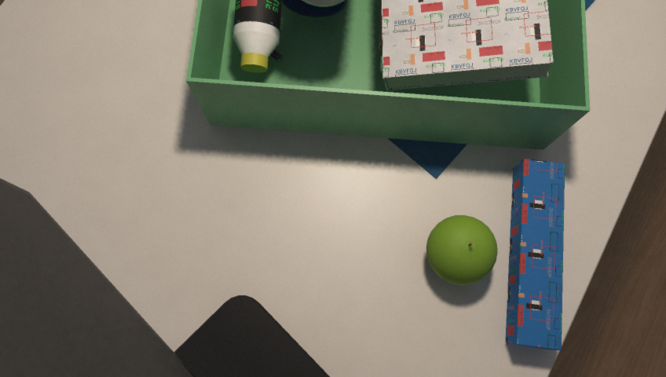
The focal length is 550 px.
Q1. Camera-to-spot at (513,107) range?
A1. 21.8 inches.

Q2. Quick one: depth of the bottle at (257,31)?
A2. 23.7 inches.

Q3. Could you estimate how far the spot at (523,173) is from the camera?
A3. 24.3 inches.

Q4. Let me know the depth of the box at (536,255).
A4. 23.4 inches.

